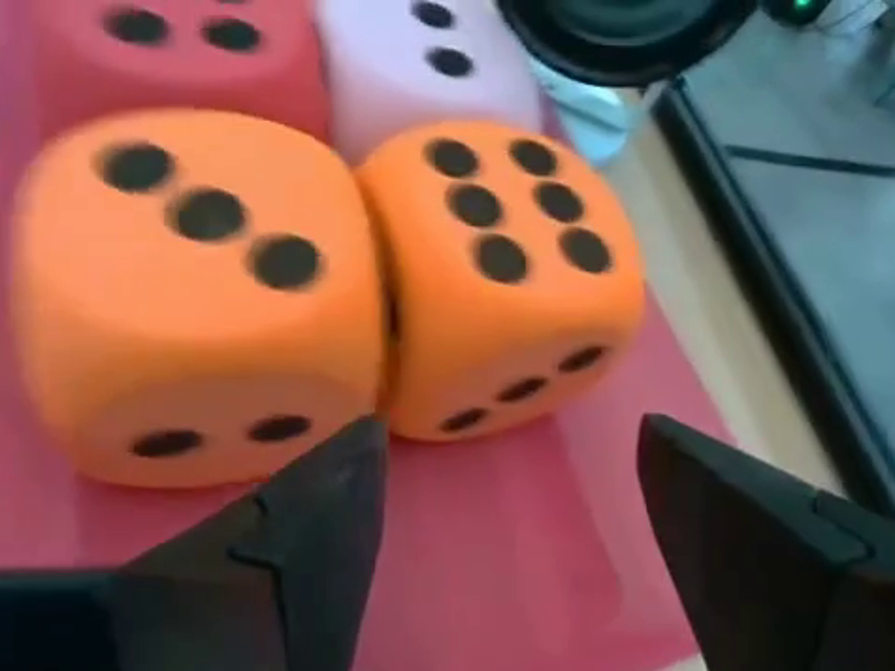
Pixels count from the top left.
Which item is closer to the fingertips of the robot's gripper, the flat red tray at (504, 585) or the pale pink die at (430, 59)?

the flat red tray

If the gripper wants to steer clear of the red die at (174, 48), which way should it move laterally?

right

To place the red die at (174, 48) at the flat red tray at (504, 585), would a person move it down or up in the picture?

down

